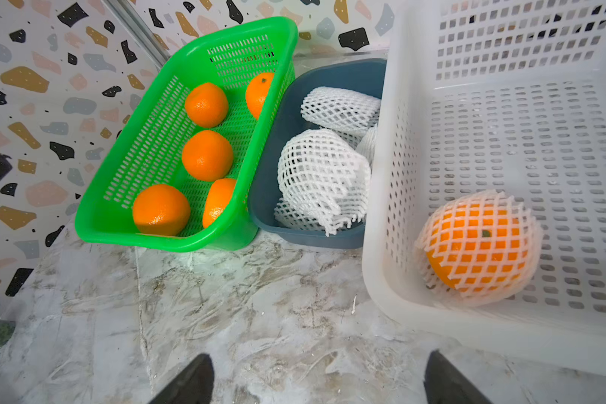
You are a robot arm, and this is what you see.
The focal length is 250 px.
If the robot picked up the white basket at pixel (532, 99), which horizontal direction would it need to carry it to reach the round orange at pixel (161, 206)? -> left
To get the round orange at pixel (161, 206) over to the blue bin at pixel (358, 75), would it have to go right or left in the image? -> right
For the gripper to move toward the blue bin at pixel (358, 75), is the correct image-space direction up or down? -> up
Considering only vertical motion in the image, which direction moves the gripper toward the white basket at pixel (532, 99)? -> up
